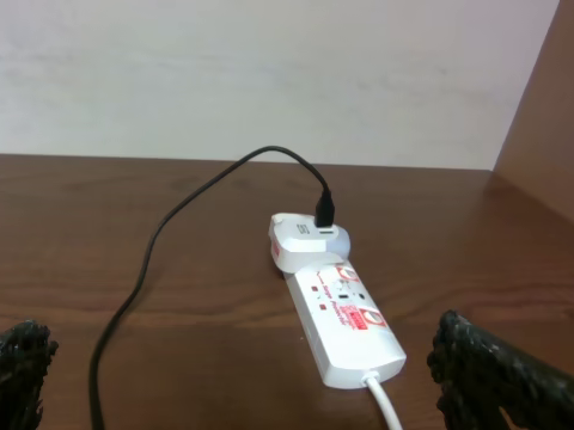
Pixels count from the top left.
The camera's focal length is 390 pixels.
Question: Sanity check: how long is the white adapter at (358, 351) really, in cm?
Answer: approx. 15.5 cm

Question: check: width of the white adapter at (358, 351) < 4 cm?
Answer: no

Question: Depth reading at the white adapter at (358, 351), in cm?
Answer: approx. 27.8 cm

